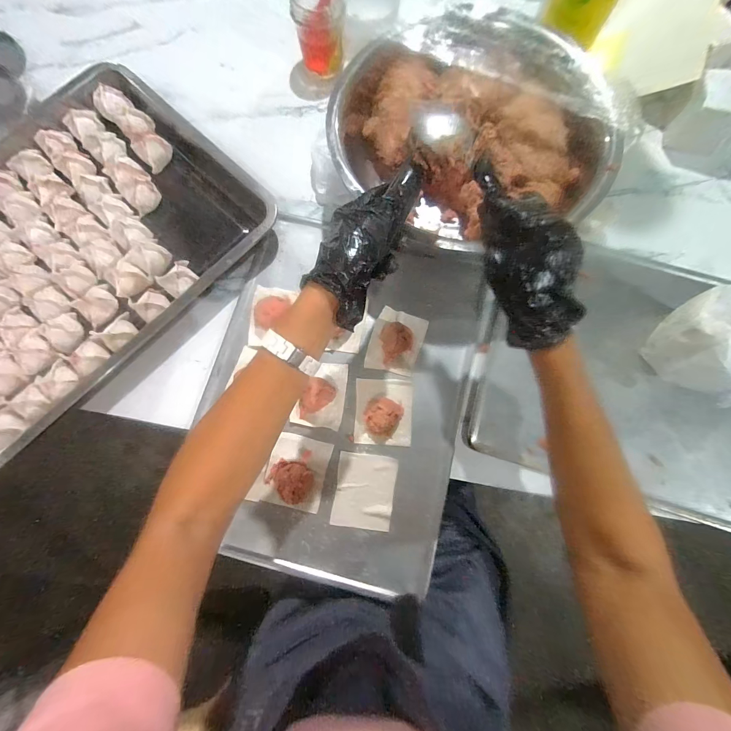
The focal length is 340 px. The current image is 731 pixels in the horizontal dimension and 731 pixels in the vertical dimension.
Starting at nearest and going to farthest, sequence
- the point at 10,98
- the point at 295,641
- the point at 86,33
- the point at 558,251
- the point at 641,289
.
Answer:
the point at 558,251, the point at 295,641, the point at 641,289, the point at 10,98, the point at 86,33

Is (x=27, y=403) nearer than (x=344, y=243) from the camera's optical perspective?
No

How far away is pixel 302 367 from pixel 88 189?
1.528 ft

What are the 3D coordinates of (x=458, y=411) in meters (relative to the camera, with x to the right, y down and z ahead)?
(0.121, 0.060, 0.446)

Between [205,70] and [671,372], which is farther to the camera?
[205,70]

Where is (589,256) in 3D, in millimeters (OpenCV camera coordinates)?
(323, -158, 493)

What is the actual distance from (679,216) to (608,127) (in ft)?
0.66

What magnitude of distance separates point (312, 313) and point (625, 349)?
437 mm

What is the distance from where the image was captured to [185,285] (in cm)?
45.4

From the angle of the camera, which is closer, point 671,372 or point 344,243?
point 344,243

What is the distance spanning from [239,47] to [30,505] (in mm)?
781

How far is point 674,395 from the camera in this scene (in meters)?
0.43

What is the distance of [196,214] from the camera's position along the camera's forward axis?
48.4 centimetres

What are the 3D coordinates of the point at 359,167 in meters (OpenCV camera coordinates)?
(-0.009, -0.295, 0.508)

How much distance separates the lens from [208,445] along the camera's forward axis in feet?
0.83

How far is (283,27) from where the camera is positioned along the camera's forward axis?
584mm

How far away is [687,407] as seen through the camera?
0.43m

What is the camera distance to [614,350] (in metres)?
0.47

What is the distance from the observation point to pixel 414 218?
0.50 metres

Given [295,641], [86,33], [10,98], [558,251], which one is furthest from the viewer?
[86,33]

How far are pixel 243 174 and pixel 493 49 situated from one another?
0.36 m

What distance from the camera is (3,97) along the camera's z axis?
0.51 metres

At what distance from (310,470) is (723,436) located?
52.4cm
